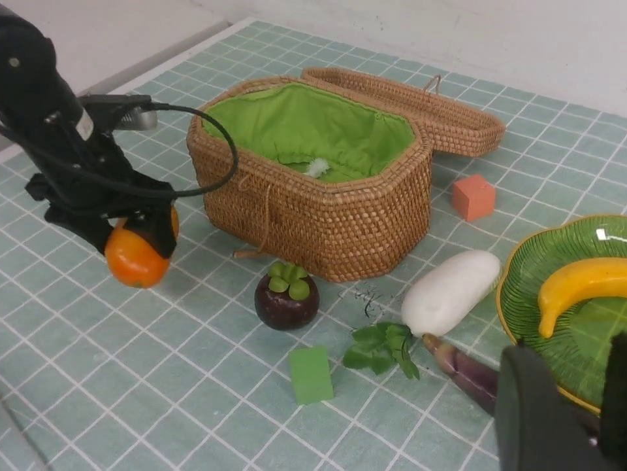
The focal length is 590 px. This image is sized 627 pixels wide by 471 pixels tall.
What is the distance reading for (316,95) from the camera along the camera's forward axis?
716 millimetres

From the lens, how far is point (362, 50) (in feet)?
3.506

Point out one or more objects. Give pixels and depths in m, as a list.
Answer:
- mango (134, 261): 0.541 m
- mangosteen (287, 297): 0.567 m

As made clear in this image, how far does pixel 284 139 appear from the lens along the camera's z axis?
0.759m

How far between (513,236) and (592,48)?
1.081ft

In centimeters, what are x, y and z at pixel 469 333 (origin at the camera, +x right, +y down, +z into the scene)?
(15.2, 9.5, 57.0)

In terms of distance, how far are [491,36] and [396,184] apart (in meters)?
0.458

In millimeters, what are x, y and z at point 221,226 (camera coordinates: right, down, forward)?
(-109, -11, 714)

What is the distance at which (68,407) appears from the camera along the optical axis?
0.563m

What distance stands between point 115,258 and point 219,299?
0.137 m

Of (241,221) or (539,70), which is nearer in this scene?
(241,221)

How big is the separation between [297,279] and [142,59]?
0.758 metres

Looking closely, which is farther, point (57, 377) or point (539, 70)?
point (539, 70)

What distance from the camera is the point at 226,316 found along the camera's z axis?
0.625 m

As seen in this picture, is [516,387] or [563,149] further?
[563,149]

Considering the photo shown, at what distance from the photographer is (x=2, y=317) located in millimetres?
663

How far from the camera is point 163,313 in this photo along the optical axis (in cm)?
63.9

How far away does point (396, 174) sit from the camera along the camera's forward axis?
567 millimetres
